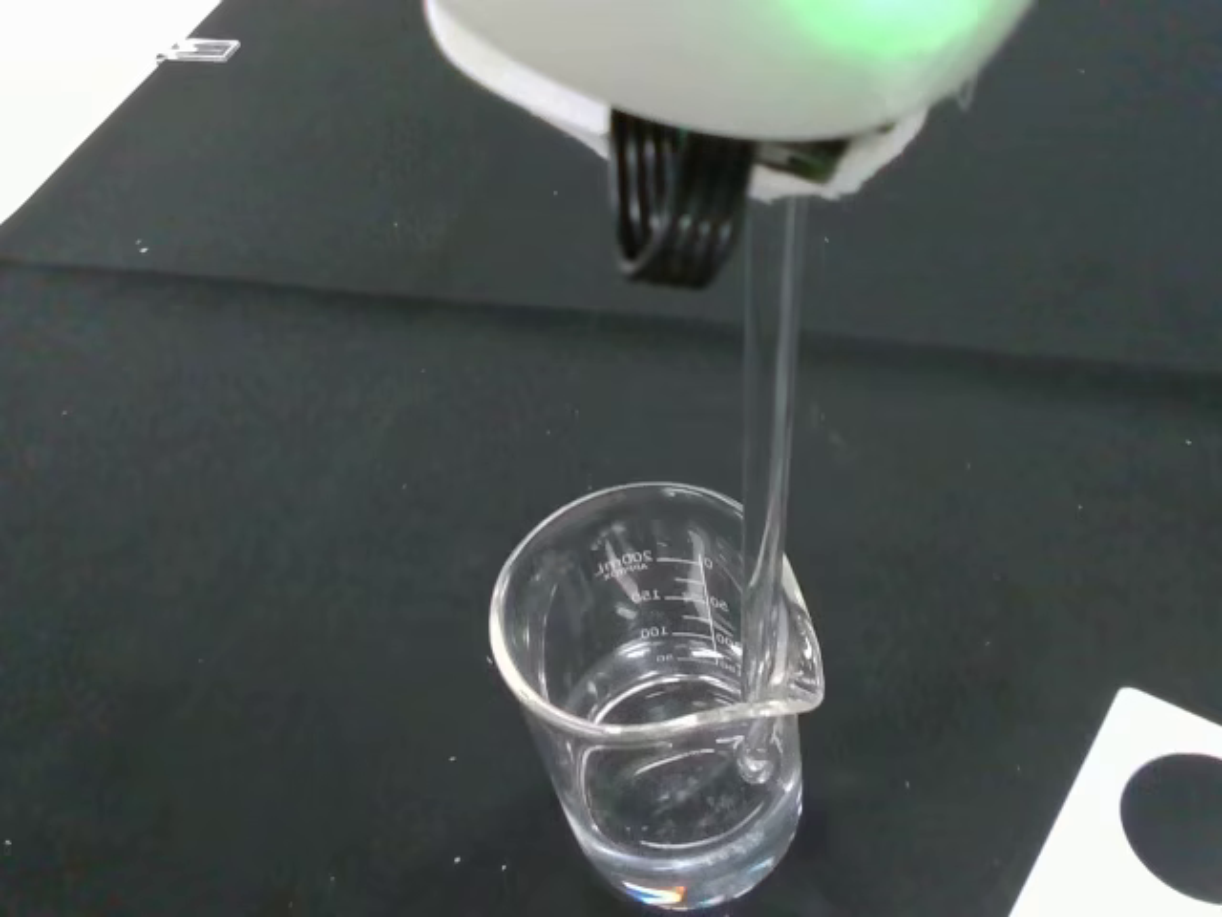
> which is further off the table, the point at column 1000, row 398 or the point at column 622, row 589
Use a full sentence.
Of the point at column 1000, row 398 and the point at column 622, row 589, the point at column 622, row 589 is higher.
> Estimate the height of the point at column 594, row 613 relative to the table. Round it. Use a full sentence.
Relative to the table, the height of the point at column 594, row 613 is 0.06 metres.
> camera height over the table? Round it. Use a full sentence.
The lens's height over the table is 0.31 metres.
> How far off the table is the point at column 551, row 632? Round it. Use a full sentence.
Relative to the table, the height of the point at column 551, row 632 is 0.07 metres.
